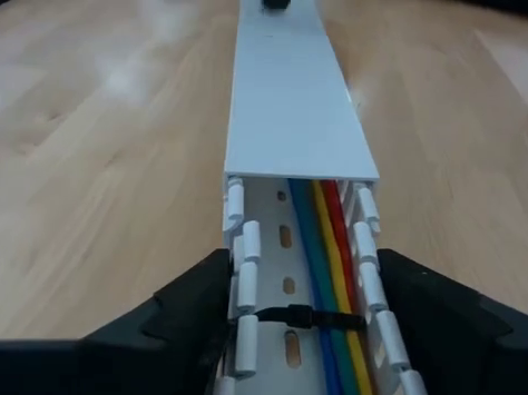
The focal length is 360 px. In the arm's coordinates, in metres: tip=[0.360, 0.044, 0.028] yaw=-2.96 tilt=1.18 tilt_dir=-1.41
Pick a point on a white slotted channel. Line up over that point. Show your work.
White slotted channel: pixel (241, 267)
Spot straight below the gripper: (302, 302)
Error right in the picture ≈ -0.020 m
Error up in the picture ≈ -0.010 m (as if seen from straight overhead; perspective puts the point's pixel above the landing spot)
Picture right, in the arm's axes = (cos(yaw), sin(yaw)) = (cos(-2.96), sin(-2.96)) = (-0.984, -0.181)
Picture up, in the arm's axes = (-sin(yaw), cos(yaw)) = (0.181, -0.984)
Move = error right × picture right + error up × picture up = -0.020 × (-0.984, -0.181) + (-0.010) × (0.181, -0.984) = (0.018, 0.013) m
Goal = tip + move = (0.360, 0.044) + (0.018, 0.013) = (0.378, 0.057) m
Length of the move = √(0.018² + 0.013²) = 0.022 m
Already lined up (within 0.02 m)? 0.022 ≥ 0.02, so no
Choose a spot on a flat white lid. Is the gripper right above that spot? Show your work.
Flat white lid: pixel (293, 95)
Spot straight below the gripper: (302, 302)
Error right in the picture ≈ -0.004 m
Error up in the picture ≈ 0.077 m
Picture right, in the arm's axes = (cos(yaw), sin(yaw)) = (cos(-2.96), sin(-2.96)) = (-0.984, -0.181)
Picture up, in the arm's axes = (-sin(yaw), cos(yaw)) = (0.181, -0.984)
Move = error right × picture right + error up × picture up = -0.004 × (-0.984, -0.181) + 0.077 × (0.181, -0.984) = (0.018, -0.075) m
Goal = tip + move = (0.360, 0.044) + (0.018, -0.075) = (0.378, -0.031) m
Length of the move = √(0.018² + (-0.075)²) = 0.077 m
Lined up (within 0.02 m)? 0.077 ≥ 0.02, so no
